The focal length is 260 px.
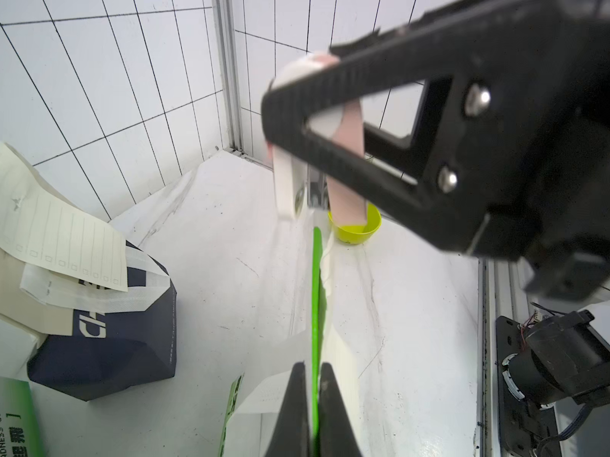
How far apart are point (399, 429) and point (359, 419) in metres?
0.05

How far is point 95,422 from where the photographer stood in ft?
0.99

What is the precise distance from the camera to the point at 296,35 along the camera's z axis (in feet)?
1.80

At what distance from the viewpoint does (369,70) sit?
72 millimetres

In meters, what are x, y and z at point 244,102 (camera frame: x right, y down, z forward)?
(-0.165, -0.323, 0.709)

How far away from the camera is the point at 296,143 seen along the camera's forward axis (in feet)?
0.30

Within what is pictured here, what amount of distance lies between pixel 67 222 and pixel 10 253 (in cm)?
5.8

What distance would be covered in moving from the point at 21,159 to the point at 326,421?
0.27m

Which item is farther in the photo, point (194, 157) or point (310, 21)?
point (194, 157)

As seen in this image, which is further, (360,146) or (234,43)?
(234,43)

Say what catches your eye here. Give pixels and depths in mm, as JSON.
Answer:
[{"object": "small dark navy paper bag", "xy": [108, 347], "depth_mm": 244}]

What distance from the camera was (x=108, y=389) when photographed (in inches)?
12.09

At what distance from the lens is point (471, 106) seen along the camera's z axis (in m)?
0.07

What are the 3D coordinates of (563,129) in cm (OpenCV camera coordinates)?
(6.2, -2.2, 6.0)

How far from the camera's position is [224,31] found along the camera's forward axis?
59.9cm

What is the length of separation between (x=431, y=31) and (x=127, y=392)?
0.43 m

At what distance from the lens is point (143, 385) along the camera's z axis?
0.33 m
